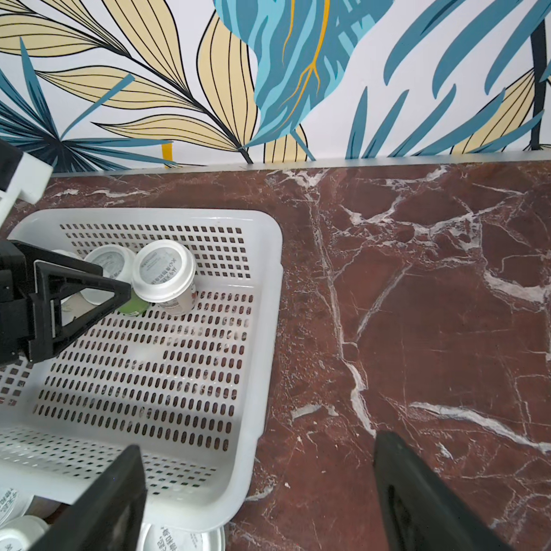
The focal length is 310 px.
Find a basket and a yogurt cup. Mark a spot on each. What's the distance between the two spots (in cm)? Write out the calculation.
Basket: pixel (161, 381), depth ≈ 36.8 cm
Yogurt cup: pixel (164, 267), depth ≈ 35.8 cm
Difference in the image plane ≈ 12.7 cm
Depth difference = 36.8 - 35.8 = 1.0 cm
Total distance = √(difference in the image plane² + depth difference²) = √(12.7² + 1.0²) = 12.7 cm
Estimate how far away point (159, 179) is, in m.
0.55
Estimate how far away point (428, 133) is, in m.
0.47
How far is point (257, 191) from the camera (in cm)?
49.8
